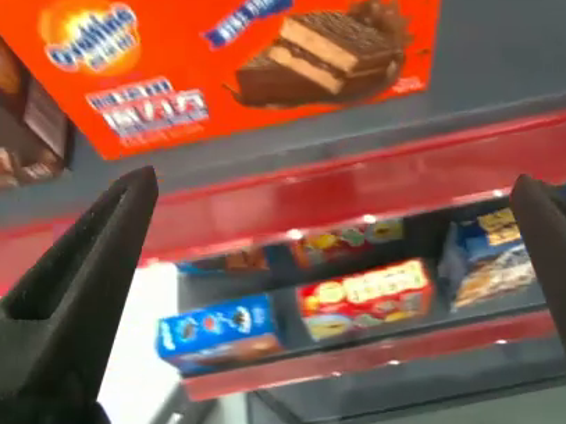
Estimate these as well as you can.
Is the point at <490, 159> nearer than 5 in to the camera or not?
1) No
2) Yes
1
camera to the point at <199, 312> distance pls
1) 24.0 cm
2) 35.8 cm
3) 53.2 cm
3
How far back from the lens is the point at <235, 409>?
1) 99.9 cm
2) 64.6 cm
1
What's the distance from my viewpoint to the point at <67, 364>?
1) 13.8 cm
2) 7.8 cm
2
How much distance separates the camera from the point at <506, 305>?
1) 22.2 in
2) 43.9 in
1
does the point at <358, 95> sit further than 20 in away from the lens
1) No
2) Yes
1
